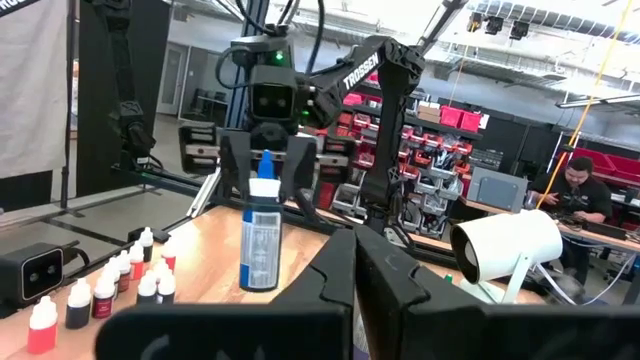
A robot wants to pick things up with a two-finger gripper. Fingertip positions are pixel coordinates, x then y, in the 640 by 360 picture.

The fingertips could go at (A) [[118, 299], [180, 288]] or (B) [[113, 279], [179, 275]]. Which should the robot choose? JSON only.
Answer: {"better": "A", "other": "blocked"}

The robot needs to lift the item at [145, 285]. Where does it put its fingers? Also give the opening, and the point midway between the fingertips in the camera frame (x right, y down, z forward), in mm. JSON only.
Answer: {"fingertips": [[122, 297], [176, 288]], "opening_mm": 57, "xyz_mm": [-197, 128, 371]}

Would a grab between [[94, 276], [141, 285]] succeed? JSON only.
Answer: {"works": true}

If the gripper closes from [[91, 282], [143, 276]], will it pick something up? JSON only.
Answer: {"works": true}

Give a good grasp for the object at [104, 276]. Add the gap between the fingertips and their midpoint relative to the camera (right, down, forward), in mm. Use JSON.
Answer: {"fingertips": [[91, 278], [137, 290]], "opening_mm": 56, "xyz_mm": [-238, 118, 368]}

